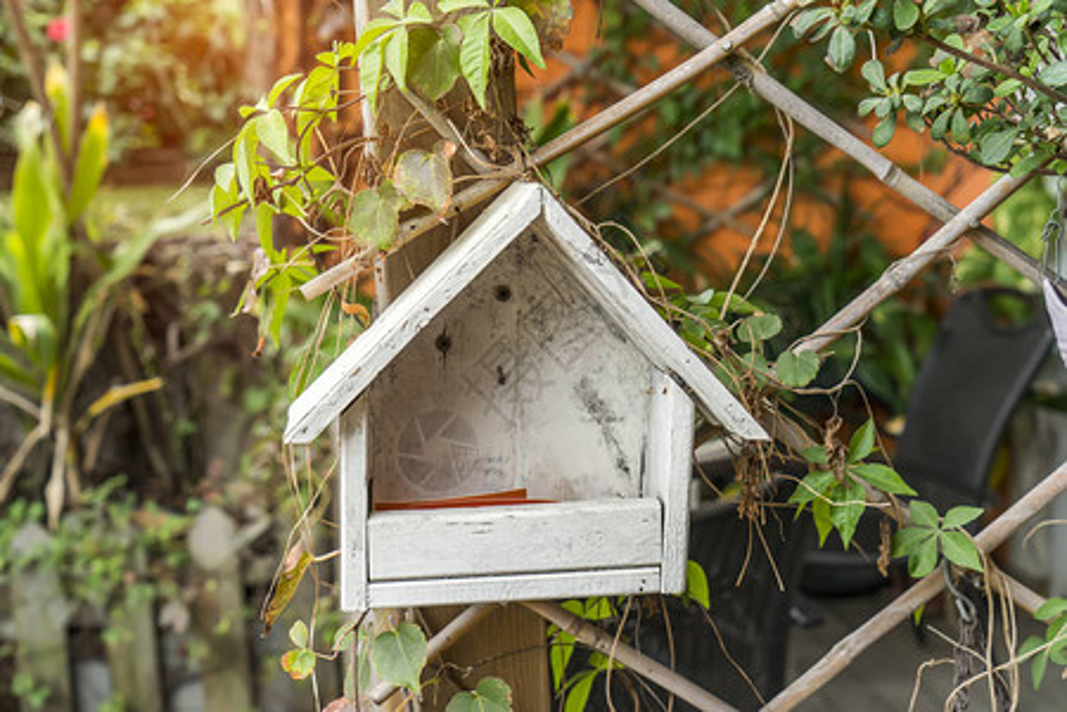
Which is nearer in depth, the peaked wooden roof at 465,269 or the spot at pixel 53,51? Answer in a sentence.
Pretty sure it's the peaked wooden roof at 465,269.
camera to the wooden plank at 515,539 longer than camera to the black chair at 952,421? Yes or no?
no
hey which is further back, the spot at pixel 117,352 or the yellowing leaf at 285,585
Answer in a sentence.
My answer is the spot at pixel 117,352.
Which lies at the greater depth: the white wooden birdhouse at 513,426 or the spot at pixel 1061,551? Answer in a sentence.
The spot at pixel 1061,551, it's more distant.
Could you estimate how far the spot at pixel 368,520 is from the camera? A rough figure will do. Answer in a sentence.
Its depth is about 43 inches.
Estimate the true distance between the wooden plank at 515,539 and the peaked wooden roof at 465,269. A rough figure will do. Tell me briefly.
Looks like 7 inches.
Using depth, how far is the yellowing leaf at 285,585 from the spot at pixel 53,51? A rough figure will do. Answer in a sentence.
My estimate is 88 inches.
